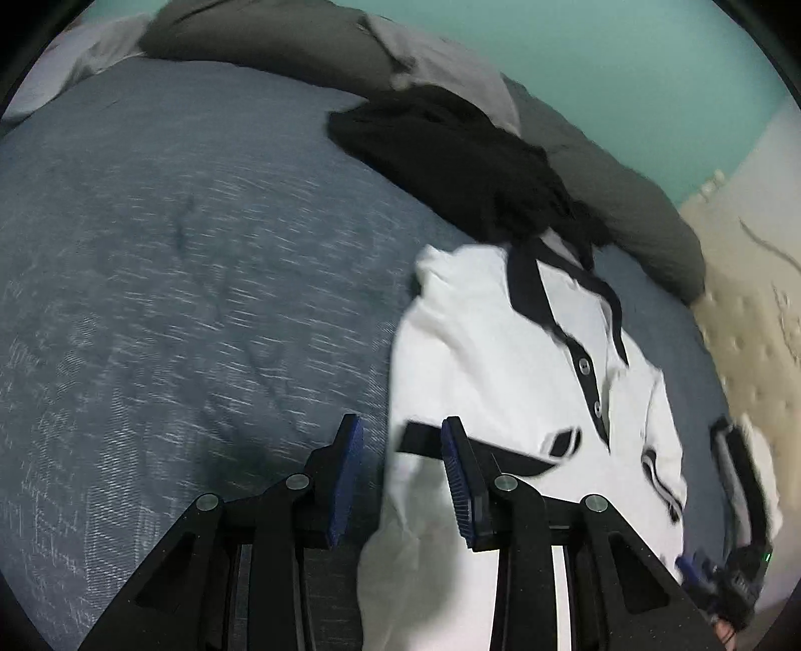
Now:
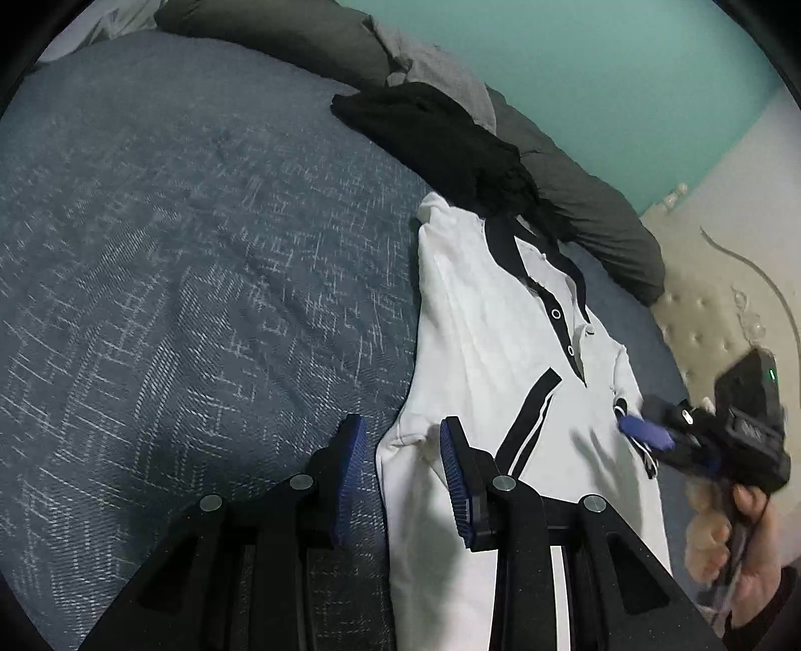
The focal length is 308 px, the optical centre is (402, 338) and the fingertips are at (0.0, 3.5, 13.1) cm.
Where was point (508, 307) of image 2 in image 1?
[525, 369]
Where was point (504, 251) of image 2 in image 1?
[526, 292]
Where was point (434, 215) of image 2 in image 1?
[430, 284]
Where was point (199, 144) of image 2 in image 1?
[159, 221]
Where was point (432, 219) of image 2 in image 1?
[427, 290]
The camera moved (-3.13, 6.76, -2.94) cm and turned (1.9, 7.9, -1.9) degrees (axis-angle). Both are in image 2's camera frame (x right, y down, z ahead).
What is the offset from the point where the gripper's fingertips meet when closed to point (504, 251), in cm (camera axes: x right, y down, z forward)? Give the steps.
Match in image 1: (526, 292)
Lens distortion: too large to triangulate
Depth by eye ≈ 31.7 cm
Right of the camera ≈ 11.3 cm
Down from the camera ≈ -9.6 cm
From the fingertips = (right, down, depth) - fingertips = (11.3, -9.6, 31.7) - (0.0, 3.5, 13.1) = (11.3, -13.1, 18.6) cm
Between the fingers? no
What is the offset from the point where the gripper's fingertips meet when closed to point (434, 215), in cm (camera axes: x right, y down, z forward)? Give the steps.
Match in image 1: (430, 284)
Lens distortion: too large to triangulate
Depth by eye ≈ 23.5 cm
Right of the camera ≈ 2.7 cm
Down from the camera ≈ -10.0 cm
From the fingertips = (right, down, depth) - fingertips = (2.7, -10.0, 23.5) - (0.0, 3.5, 13.1) = (2.7, -13.5, 10.4) cm
Between the fingers? no
